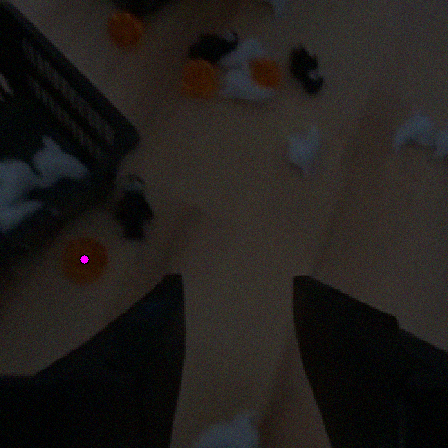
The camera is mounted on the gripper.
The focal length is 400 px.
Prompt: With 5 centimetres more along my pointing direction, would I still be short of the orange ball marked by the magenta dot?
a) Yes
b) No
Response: a

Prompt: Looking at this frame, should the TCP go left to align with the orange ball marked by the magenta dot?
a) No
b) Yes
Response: b

